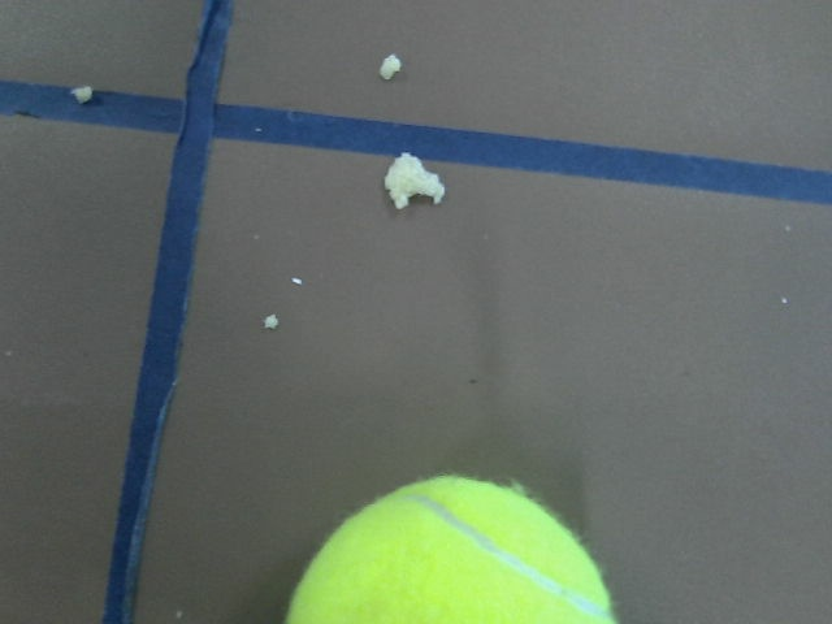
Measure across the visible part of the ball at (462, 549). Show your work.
Physical size ≈ 6.1 cm
Edge pixels: (321, 549), (584, 549)
Size in pixels = 584 - 321 = 263 px
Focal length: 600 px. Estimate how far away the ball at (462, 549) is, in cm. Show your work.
Distance = focal length × physical size / size in pixels = 600 × 6.1 / 263 = 13.9 cm
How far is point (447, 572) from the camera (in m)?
0.125
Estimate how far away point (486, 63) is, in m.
0.176
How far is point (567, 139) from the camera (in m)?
0.174
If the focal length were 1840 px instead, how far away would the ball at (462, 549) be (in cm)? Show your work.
Distance = focal length × physical size / size in pixels = 1840 × 6.1 / 263 = 42.7 cm
